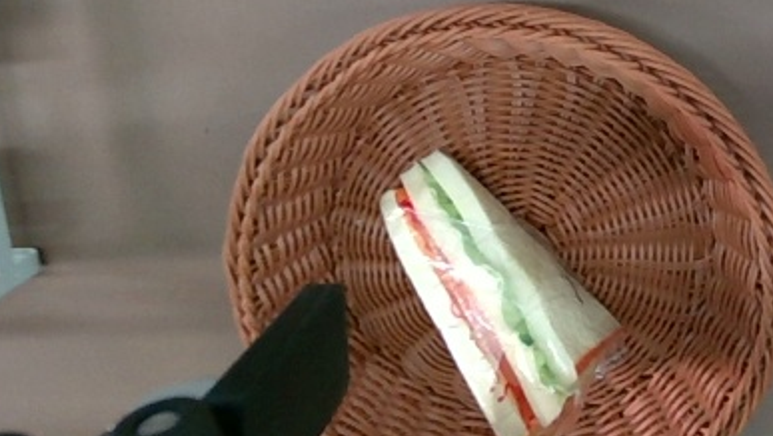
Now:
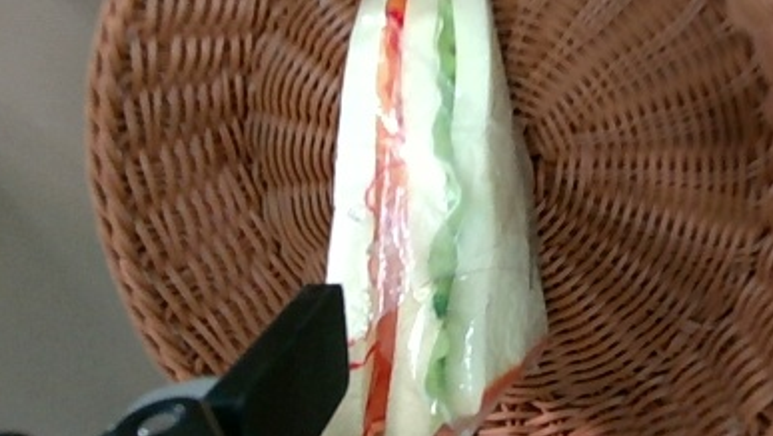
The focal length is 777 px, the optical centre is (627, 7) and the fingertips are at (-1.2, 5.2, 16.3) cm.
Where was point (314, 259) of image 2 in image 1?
[456, 379]
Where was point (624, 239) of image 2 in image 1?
[625, 239]
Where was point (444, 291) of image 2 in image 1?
[523, 330]
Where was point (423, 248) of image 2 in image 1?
[499, 316]
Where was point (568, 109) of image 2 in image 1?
[541, 188]
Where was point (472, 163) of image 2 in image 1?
[497, 255]
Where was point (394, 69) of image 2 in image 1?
[423, 233]
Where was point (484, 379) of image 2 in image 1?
[571, 360]
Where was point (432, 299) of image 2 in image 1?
[519, 338]
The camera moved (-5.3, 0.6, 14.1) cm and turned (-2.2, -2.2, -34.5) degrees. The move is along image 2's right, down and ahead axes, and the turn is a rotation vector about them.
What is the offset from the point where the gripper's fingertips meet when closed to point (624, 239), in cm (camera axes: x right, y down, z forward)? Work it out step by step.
Same point in image 1: (625, 239)
Lens distortion: small
Corrected for the turn = (625, 239) rotated by (2.2, 2.2, 34.5) degrees = (532, 175)
Parallax in x = 532 - 624 = -92 px
Pixels from centre = 532 - 627 = -95 px
Depth = (focal length · move right - pixels from centre · move ahead) / parallax = (777 · (-5.3) - (-95) · 14.1) / (-92) = (-4118.1 - (-1339.5)) / (-92) = -2778.6 / (-92) = 30.2 cm
Right of the camera = (x - centre x) · depth / focal length = (624 - 627) · 30.2 / 777 = -0.1 cm
Down from the camera = (y - centre y) · depth / focal length = (239 - 7) · 30.2 / 777 = 9.0 cm
From the fingertips = (right, down, depth) - fingertips = (-0.1, 9.0, 30.2) - (-1.2, 5.2, 16.3) = (1.1, 3.8, 13.9) cm
Would the fingertips close on that exact spot? no
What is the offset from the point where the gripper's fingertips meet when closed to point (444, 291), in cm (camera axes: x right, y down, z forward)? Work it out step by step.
Same point in image 1: (523, 330)
Lens distortion: small
Corrected for the turn = (523, 330) rotated by (2.2, 2.2, 34.5) degrees = (400, 191)
Parallax in y = 191 - 291 = -100 px
Pixels from centre = 191 - 7 = 184 px
Depth = (focal length · move down - pixels from centre · move ahead) / parallax = (777 · 0.6 - 184 · 14.1) / (-100) = (466.2 - 2594.4) / (-100) = -2128.2 / (-100) = 21.3 cm
Right of the camera = (x - centre x) · depth / focal length = (444 - 627) · 21.3 / 777 = -5.0 cm
Down from the camera = (y - centre y) · depth / focal length = (291 - 7) · 21.3 / 777 = 7.8 cm
From the fingertips = (right, down, depth) - fingertips = (-5.0, 7.8, 21.3) - (-1.2, 5.2, 16.3) = (-3.8, 2.6, 5.0) cm
Would the fingertips close on that exact spot? no
